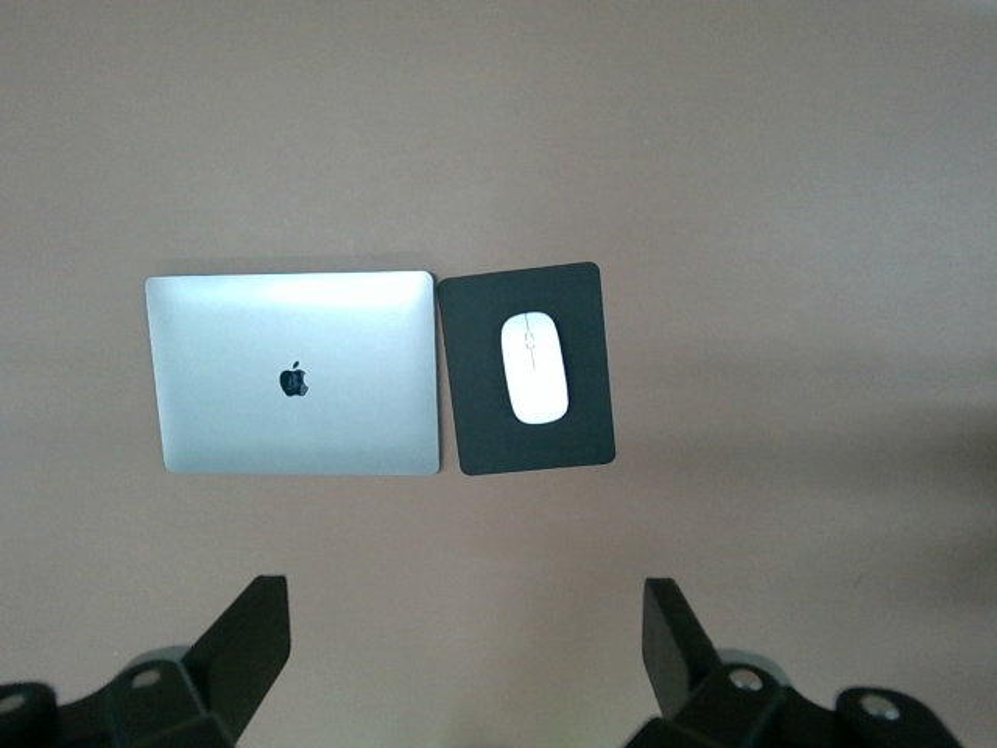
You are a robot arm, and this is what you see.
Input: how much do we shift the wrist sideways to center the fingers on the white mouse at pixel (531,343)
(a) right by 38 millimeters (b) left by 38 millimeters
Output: a
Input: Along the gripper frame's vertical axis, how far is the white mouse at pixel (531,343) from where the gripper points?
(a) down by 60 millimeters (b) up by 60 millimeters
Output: b
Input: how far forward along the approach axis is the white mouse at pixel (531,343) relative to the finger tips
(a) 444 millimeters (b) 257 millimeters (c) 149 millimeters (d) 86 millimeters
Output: a
